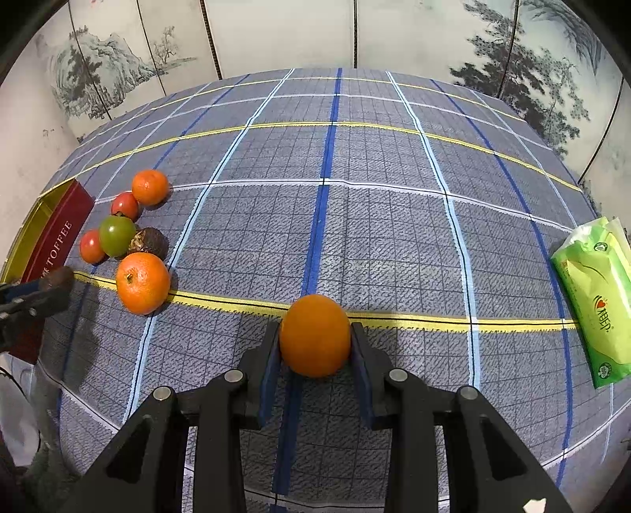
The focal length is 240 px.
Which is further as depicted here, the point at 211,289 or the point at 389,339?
the point at 211,289

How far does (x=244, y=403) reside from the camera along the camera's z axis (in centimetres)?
6.8

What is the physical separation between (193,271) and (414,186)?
0.184 meters

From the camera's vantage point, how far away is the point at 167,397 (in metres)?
0.061

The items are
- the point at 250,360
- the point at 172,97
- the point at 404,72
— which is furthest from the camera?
the point at 404,72

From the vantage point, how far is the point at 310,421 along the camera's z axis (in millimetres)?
104

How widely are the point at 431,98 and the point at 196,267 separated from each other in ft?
1.400

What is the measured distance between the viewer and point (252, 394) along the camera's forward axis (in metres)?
0.070

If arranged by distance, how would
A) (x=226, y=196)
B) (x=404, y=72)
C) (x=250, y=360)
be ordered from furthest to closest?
1. (x=404, y=72)
2. (x=226, y=196)
3. (x=250, y=360)

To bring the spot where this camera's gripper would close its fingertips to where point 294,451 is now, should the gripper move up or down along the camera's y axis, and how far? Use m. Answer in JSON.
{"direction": "down", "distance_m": 0.056}

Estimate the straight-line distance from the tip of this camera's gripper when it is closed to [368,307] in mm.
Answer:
33

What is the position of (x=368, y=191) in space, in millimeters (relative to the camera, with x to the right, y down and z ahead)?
(43, -59, 180)

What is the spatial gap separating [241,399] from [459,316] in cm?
12.7

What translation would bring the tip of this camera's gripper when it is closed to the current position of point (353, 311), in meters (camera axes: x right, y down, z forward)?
(0.021, -0.012, 0.003)

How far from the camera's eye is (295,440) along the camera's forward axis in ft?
0.324

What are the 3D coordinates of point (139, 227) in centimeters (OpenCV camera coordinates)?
(-16.2, -3.7, 18.1)

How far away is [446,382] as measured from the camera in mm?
108

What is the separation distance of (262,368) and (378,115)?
0.300m

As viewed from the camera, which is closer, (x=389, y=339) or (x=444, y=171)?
(x=389, y=339)

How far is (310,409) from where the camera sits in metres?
0.107

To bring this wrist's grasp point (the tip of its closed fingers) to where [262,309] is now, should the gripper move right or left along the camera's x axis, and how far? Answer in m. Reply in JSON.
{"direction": "left", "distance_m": 0.031}

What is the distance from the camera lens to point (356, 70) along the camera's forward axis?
38.1cm

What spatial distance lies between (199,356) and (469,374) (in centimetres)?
15.7

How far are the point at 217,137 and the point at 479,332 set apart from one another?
0.322m

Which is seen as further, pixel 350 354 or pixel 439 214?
pixel 439 214

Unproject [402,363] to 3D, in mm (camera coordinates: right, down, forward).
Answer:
(47, 51, 116)

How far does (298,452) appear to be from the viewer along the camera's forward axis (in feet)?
0.312
